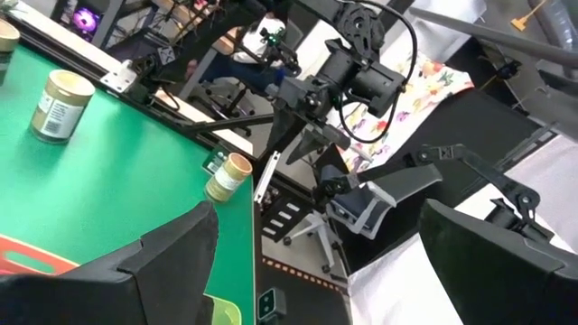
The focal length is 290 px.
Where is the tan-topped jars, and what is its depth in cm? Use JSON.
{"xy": [59, 103], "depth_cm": 44.8}
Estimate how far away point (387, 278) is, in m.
2.18
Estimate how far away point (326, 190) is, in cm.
96.2
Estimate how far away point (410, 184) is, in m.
2.15
